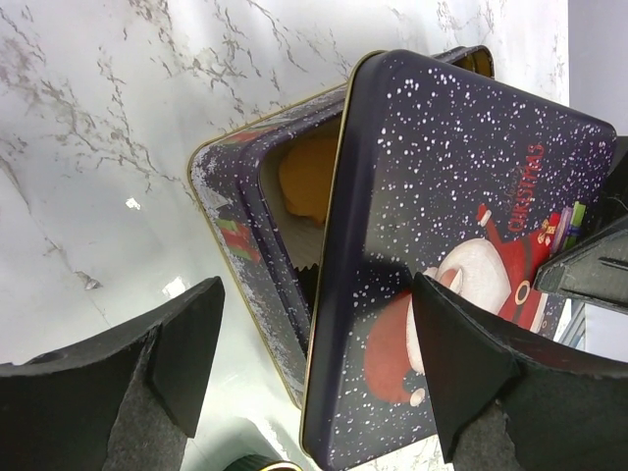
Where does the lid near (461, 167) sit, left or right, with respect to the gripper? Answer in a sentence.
Measured against the claw, the lid near (461, 167) lies right.
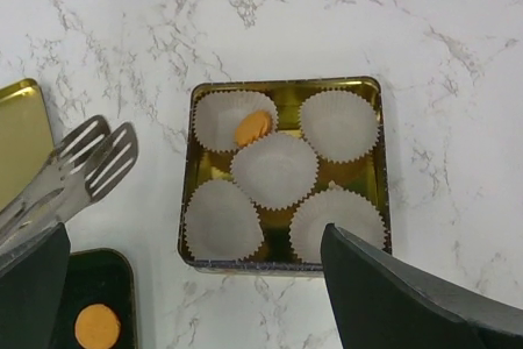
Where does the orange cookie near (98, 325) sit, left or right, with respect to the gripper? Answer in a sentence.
Measured against the claw, the orange cookie near (98, 325) lies left.
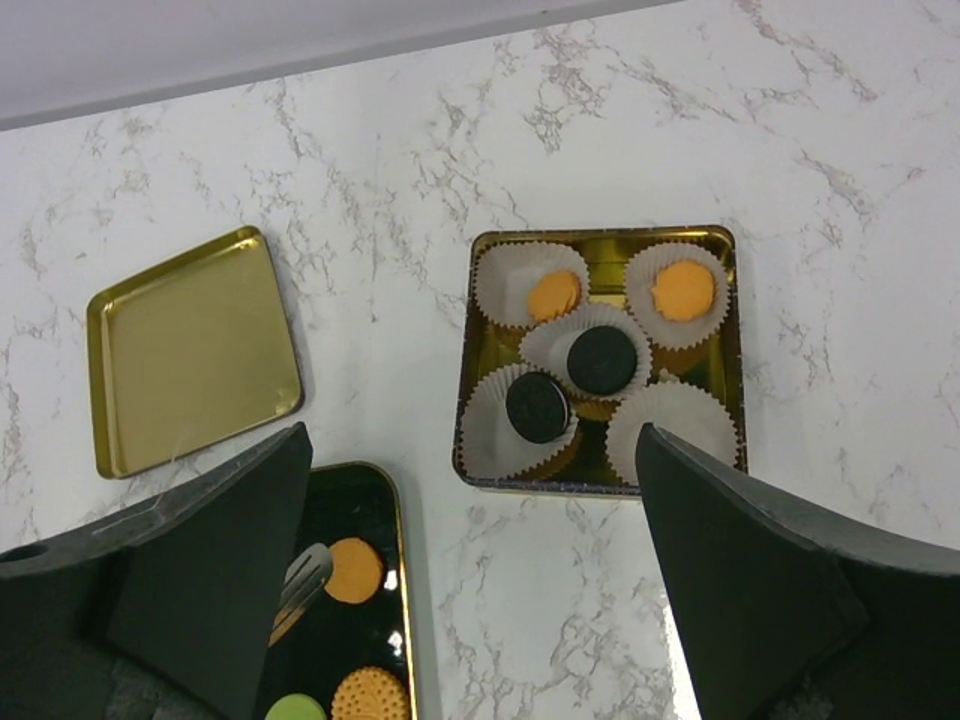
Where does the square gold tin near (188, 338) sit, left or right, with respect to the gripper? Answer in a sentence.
Measured against the claw, the square gold tin near (188, 338) lies left.
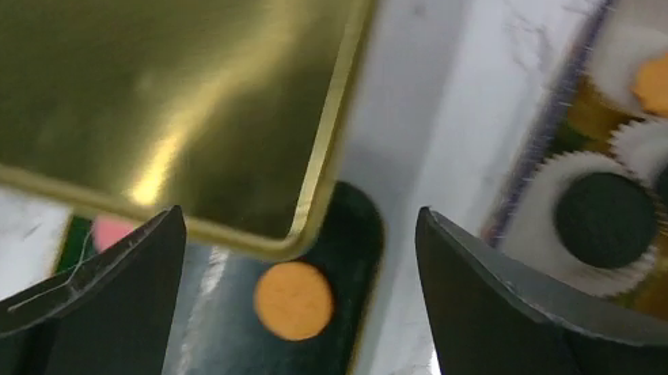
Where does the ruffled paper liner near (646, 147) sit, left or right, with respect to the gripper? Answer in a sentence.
Measured against the claw, the ruffled paper liner near (646, 147) lies right.
